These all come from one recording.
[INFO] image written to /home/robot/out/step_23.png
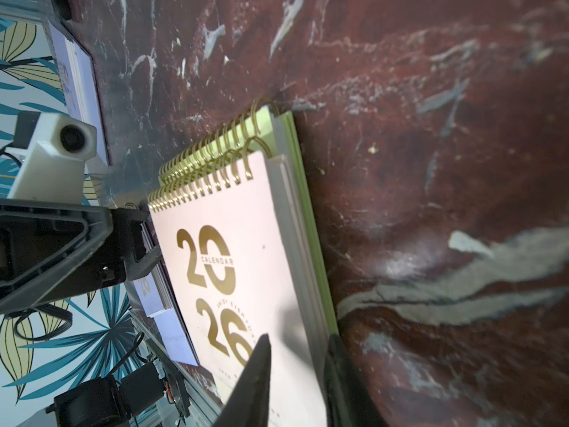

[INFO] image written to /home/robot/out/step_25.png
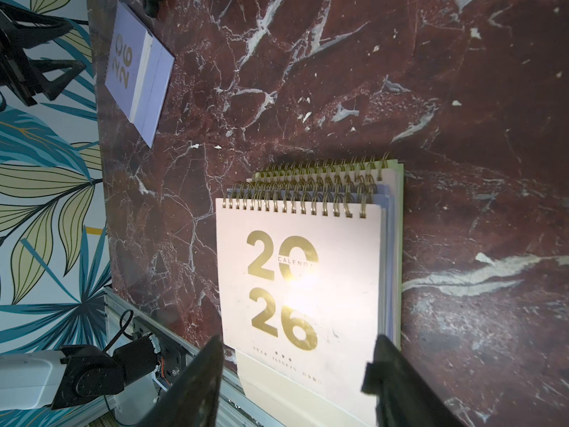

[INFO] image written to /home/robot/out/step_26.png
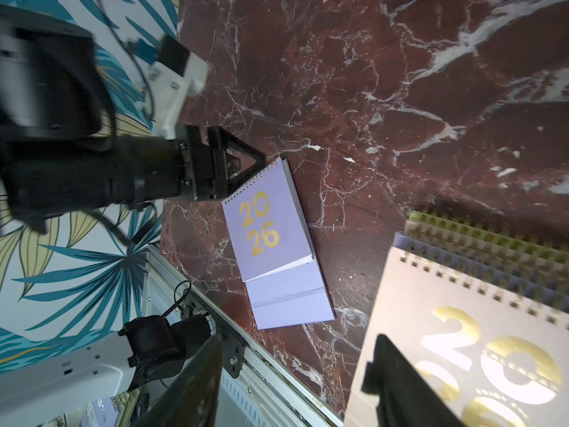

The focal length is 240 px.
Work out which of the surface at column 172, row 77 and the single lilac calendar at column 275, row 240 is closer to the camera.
surface at column 172, row 77
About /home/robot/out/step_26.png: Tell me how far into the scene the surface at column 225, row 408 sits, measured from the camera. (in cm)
46
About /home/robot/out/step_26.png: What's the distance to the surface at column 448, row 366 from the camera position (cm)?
17
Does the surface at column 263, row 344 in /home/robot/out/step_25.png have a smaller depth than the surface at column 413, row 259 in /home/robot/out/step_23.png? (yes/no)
No
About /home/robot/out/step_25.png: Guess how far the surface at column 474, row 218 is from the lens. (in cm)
16
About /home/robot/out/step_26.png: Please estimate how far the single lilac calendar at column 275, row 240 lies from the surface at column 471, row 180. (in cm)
24
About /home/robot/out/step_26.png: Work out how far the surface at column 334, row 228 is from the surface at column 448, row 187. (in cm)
13
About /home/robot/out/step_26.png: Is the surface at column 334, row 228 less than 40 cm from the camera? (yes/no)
Yes
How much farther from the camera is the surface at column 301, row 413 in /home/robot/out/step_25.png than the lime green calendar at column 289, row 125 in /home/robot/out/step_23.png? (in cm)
11
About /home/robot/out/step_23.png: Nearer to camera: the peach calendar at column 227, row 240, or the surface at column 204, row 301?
peach calendar at column 227, row 240
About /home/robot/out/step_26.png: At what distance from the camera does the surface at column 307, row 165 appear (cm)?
32
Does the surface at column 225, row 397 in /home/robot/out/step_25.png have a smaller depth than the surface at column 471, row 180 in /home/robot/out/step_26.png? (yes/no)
No
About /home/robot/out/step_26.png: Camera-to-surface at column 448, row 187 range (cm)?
22
